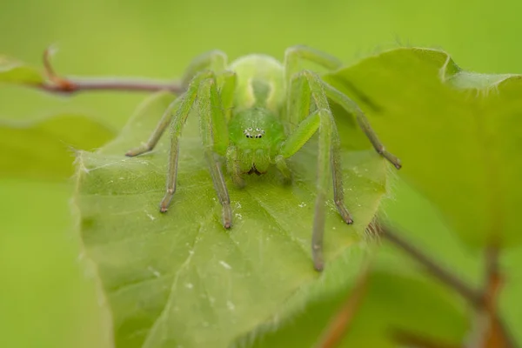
The width of the green spider @ (262, 124) is 26 millimeters.
